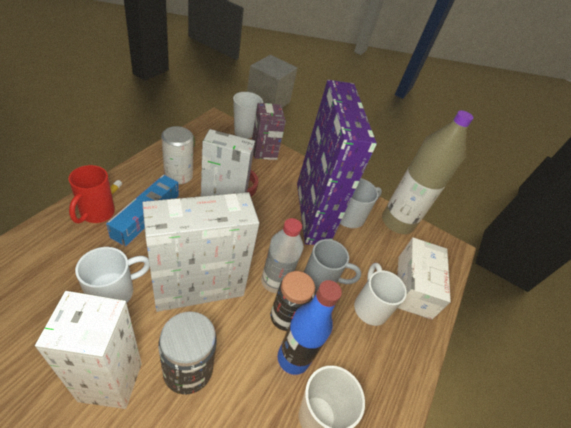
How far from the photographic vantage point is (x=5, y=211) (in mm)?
1630

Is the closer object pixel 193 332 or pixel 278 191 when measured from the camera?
pixel 193 332

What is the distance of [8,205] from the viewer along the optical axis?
1.654 meters

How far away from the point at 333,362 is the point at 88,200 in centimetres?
54.8

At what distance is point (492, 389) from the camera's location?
1508 mm

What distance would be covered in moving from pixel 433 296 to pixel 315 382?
29.1cm

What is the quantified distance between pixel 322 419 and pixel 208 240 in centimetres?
33.8

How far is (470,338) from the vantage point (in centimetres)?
164.9

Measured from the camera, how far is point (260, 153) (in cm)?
97.6

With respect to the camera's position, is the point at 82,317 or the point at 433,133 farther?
the point at 433,133

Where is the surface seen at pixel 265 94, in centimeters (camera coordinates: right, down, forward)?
(-13.4, -78.8, 244.7)

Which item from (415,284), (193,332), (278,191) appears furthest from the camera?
(278,191)

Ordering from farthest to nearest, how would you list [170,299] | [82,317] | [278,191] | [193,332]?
[278,191] > [170,299] > [193,332] > [82,317]

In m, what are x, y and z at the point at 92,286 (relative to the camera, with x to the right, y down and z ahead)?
(-0.303, 0.114, 0.582)

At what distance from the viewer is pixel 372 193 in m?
0.876

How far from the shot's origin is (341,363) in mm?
661

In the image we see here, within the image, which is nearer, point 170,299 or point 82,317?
point 82,317

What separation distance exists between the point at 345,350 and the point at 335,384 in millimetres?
112

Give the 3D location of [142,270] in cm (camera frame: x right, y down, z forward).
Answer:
(-26.0, 10.3, 67.4)

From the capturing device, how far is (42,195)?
1.722 m

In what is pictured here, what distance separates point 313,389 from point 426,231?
20.32 inches

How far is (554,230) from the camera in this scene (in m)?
1.639

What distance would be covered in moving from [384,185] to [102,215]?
1794mm
